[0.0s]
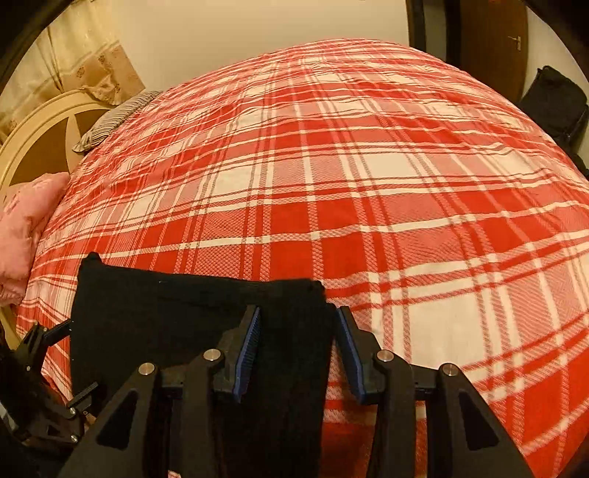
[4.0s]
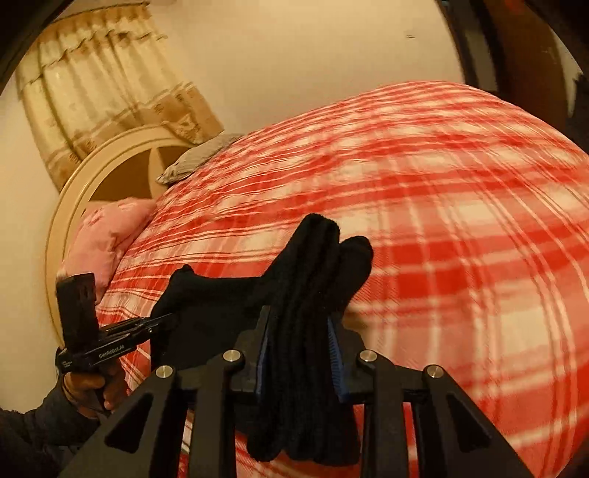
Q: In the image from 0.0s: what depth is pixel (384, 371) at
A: Approximately 6.9 cm.
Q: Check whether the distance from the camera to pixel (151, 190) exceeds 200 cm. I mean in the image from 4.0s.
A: No.
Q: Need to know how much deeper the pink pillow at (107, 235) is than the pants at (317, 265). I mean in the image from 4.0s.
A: Approximately 49.4 cm.
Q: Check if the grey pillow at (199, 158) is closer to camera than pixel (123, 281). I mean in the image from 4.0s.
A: No.
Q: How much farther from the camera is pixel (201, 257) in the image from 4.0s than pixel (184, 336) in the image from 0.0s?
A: 27.2 cm.
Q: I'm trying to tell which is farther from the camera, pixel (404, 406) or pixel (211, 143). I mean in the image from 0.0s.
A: Pixel (211, 143).
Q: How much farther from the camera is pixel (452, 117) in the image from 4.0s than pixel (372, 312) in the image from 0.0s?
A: 30.1 cm.
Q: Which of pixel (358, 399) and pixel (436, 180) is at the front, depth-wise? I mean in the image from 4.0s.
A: Pixel (358, 399).
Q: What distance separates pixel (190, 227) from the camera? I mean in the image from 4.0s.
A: Approximately 55.4 cm.
